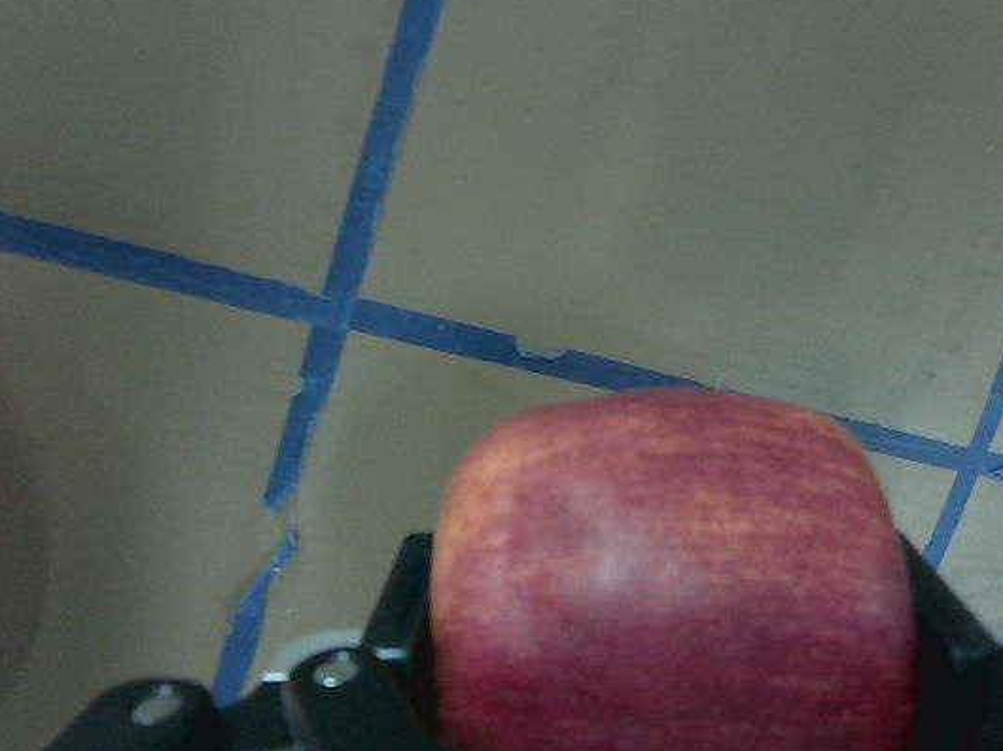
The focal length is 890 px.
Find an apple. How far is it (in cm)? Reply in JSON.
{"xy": [672, 610], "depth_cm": 11.1}
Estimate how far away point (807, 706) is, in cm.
11.1
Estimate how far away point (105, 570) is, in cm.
25.1
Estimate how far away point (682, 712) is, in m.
0.109
